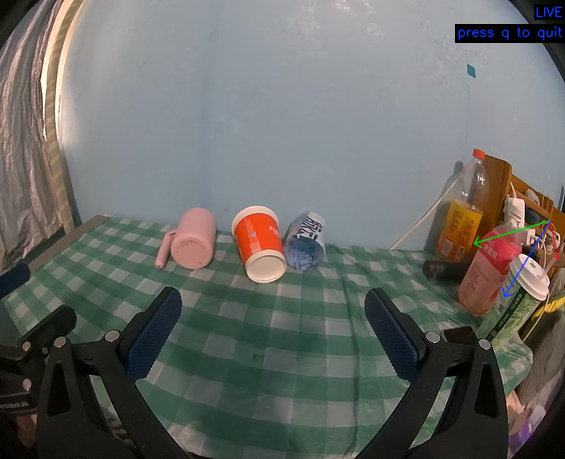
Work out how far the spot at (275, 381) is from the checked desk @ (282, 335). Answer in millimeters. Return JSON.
{"result_mm": 65}
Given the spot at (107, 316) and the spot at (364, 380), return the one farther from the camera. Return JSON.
{"result": "spot at (107, 316)"}
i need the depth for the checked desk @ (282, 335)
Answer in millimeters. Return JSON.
{"result_mm": 243}
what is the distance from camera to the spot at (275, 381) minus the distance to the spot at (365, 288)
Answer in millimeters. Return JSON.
{"result_mm": -141}
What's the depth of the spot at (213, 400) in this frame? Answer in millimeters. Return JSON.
{"result_mm": 157}
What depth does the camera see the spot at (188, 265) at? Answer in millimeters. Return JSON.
{"result_mm": 335}
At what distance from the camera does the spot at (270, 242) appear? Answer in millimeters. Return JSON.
{"result_mm": 320}
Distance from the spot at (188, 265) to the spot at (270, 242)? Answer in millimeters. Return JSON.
{"result_mm": 141}
